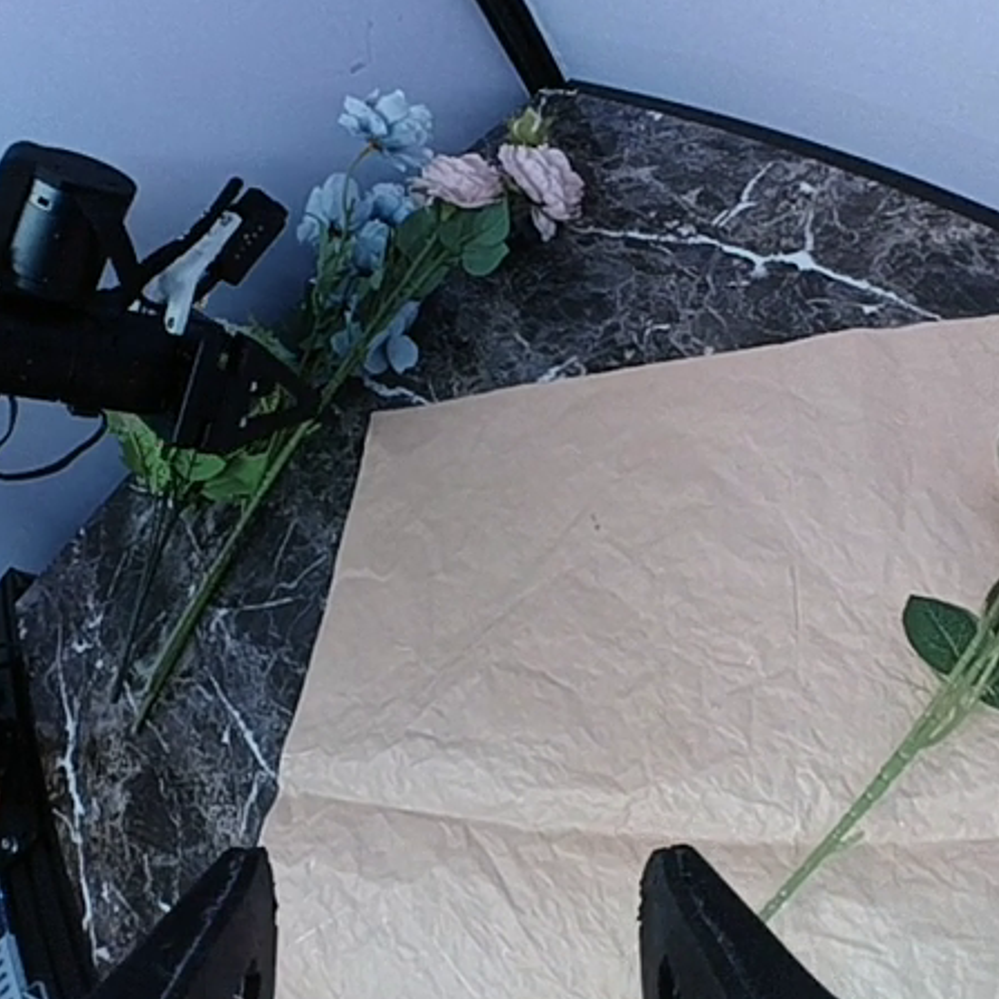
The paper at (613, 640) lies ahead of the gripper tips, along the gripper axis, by 0.223 m.
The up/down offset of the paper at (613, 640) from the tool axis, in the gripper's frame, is 0.123 m down.
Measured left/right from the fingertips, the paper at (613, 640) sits 0.072 m to the right.
